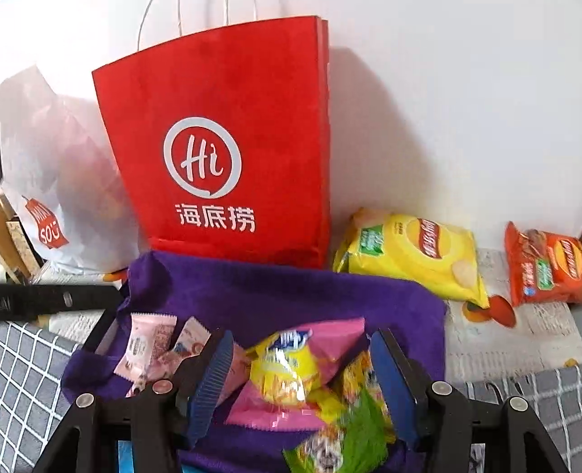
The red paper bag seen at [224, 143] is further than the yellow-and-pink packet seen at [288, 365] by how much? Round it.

6 cm

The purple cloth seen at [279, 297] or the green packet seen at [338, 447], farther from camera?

the purple cloth

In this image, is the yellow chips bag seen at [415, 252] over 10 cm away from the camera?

yes

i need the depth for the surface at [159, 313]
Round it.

29 cm

